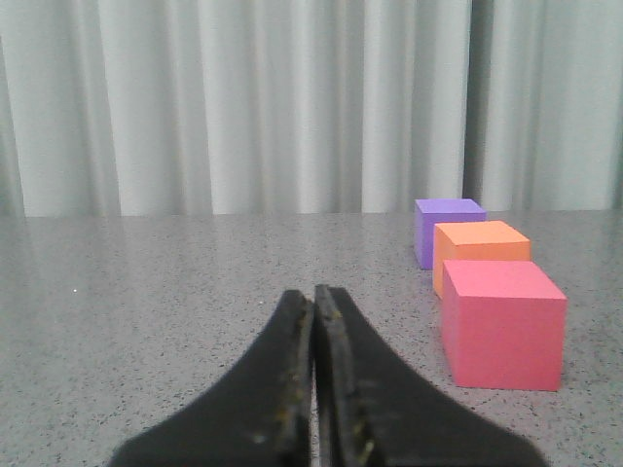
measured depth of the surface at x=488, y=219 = 25.9 inches
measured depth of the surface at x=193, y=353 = 13.3 inches
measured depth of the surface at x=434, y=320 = 14.7 inches
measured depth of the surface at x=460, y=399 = 11.0 inches
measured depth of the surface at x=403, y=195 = 28.0 inches
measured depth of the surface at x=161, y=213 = 29.3 inches
